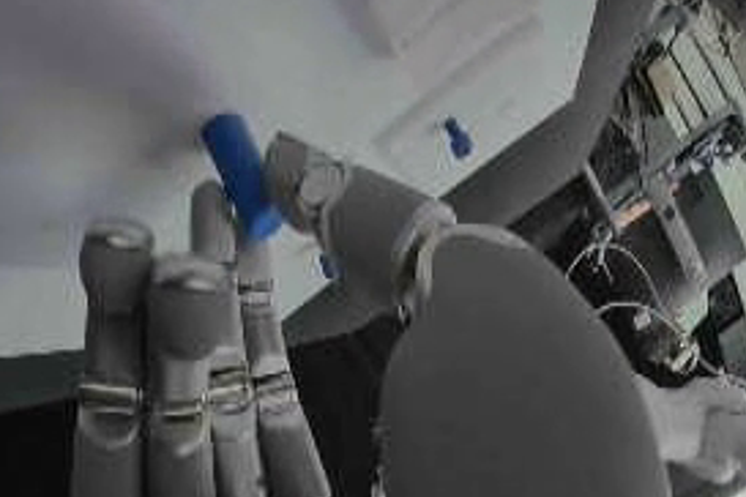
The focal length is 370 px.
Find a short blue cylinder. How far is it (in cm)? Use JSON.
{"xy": [239, 167], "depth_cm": 11.9}
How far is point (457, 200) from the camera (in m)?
0.391
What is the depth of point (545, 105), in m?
0.267
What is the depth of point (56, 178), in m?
0.112
